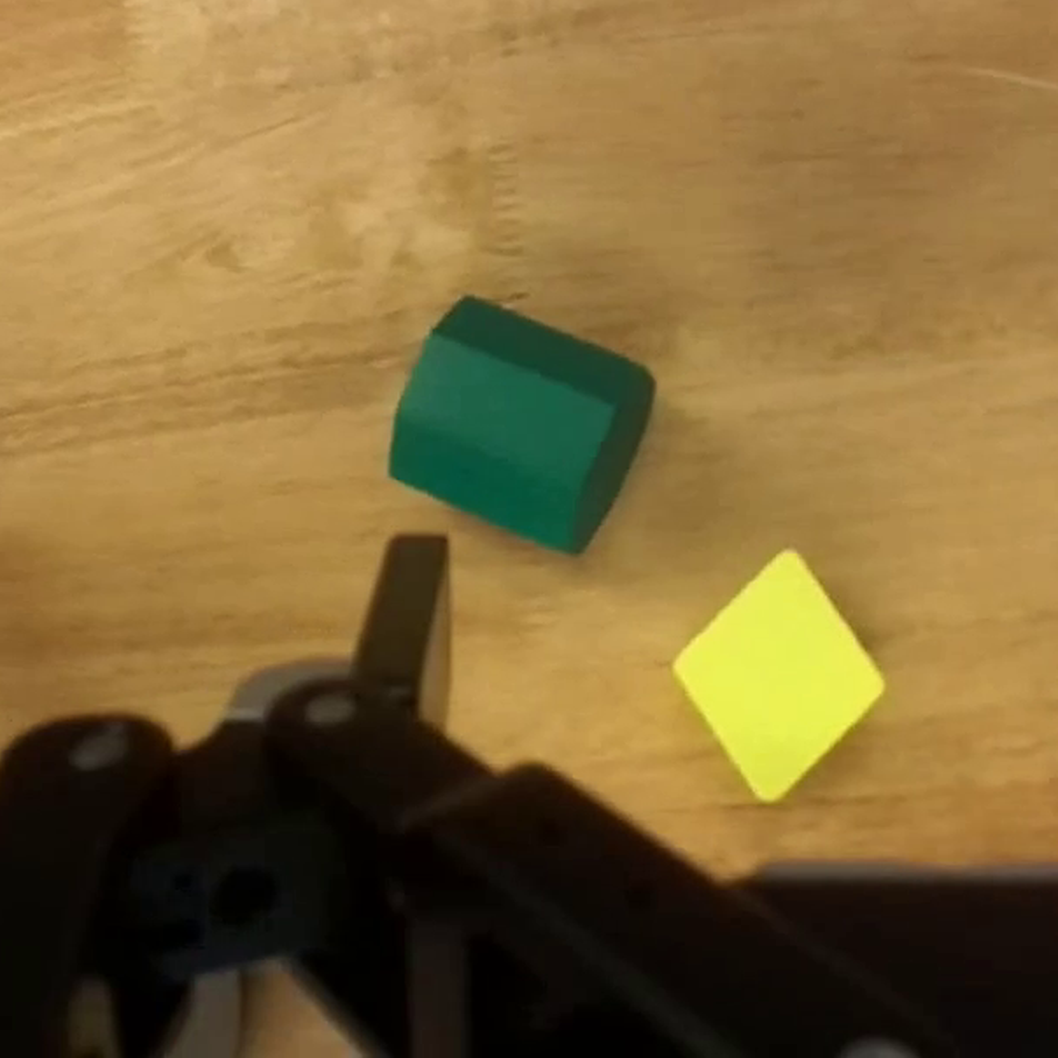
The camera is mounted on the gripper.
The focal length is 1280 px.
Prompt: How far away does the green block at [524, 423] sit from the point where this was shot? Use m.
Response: about 0.223 metres

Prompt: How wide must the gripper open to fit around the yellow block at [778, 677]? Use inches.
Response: about 1.1 inches

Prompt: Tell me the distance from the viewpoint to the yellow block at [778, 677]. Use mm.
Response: about 213 millimetres

